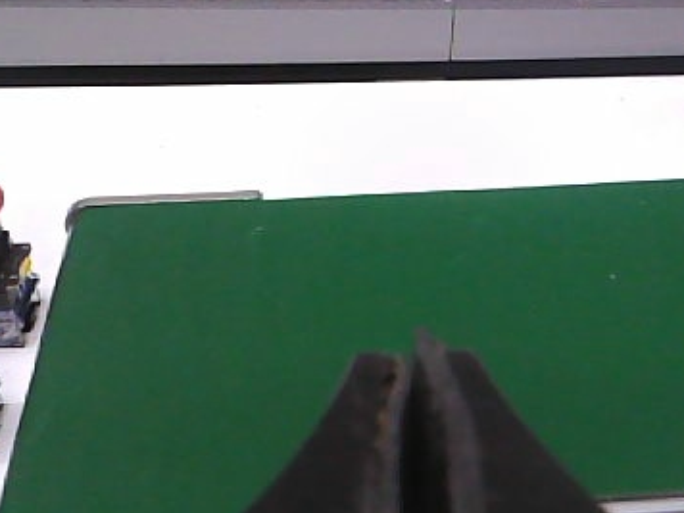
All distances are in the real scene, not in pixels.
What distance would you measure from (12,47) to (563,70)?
33.4 cm

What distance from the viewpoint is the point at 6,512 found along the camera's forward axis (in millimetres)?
298

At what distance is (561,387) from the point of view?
323mm

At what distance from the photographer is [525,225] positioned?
380mm

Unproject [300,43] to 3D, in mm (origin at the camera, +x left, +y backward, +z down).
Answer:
(25, -567, -129)

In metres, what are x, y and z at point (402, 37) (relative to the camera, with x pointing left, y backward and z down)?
(-0.037, -0.563, -0.133)

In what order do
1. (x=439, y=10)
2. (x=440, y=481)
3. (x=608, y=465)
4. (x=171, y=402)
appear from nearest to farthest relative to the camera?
(x=440, y=481)
(x=608, y=465)
(x=171, y=402)
(x=439, y=10)

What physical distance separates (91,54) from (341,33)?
0.150 metres

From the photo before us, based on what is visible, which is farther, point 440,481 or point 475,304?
point 475,304

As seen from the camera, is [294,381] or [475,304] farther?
[475,304]

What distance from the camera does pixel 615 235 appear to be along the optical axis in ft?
1.230

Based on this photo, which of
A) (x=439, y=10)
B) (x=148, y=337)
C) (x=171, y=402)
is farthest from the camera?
(x=439, y=10)

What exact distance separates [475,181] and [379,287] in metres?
0.168

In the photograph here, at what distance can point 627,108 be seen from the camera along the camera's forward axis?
553 mm

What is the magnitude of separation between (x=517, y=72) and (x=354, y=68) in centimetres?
10.3

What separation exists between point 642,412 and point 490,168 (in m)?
0.226

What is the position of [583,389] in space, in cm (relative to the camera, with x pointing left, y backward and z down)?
(-8.3, -32.2, 4.5)

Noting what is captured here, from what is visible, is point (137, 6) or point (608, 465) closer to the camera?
point (608, 465)

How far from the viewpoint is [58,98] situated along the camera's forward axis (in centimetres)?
56.7

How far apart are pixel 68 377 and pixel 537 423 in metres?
0.160

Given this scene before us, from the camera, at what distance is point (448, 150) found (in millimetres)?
528

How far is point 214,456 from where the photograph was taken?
1.012 feet

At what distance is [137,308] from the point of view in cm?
35.6
